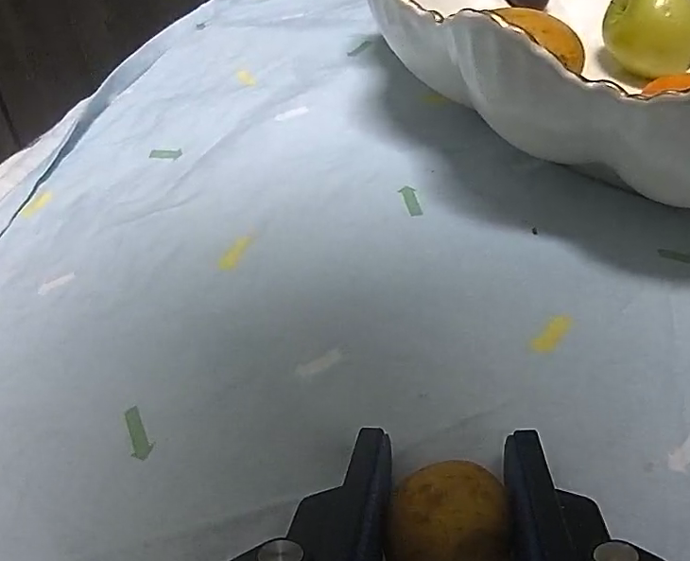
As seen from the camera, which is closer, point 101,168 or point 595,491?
point 595,491

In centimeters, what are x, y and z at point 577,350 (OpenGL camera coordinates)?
(6.1, -1.8, -14.3)

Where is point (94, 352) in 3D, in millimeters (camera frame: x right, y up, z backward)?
(-72, -20, -156)

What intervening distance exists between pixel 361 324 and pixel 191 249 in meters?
0.063

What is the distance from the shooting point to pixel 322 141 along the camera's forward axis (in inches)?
8.51

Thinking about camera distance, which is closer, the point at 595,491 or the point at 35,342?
the point at 595,491

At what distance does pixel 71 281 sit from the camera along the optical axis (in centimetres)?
17.6

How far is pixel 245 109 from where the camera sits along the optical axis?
0.237 metres

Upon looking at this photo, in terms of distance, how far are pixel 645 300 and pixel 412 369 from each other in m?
0.072

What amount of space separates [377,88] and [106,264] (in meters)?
0.134

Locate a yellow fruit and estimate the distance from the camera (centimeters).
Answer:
[448, 526], 9.3 centimeters

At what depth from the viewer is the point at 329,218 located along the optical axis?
0.186m

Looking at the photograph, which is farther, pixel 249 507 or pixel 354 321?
pixel 354 321

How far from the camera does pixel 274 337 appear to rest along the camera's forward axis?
0.508 feet

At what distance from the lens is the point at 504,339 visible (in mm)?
148

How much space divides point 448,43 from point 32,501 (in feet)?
0.546

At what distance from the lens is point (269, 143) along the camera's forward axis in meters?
0.219

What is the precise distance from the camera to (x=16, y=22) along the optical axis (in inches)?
17.62
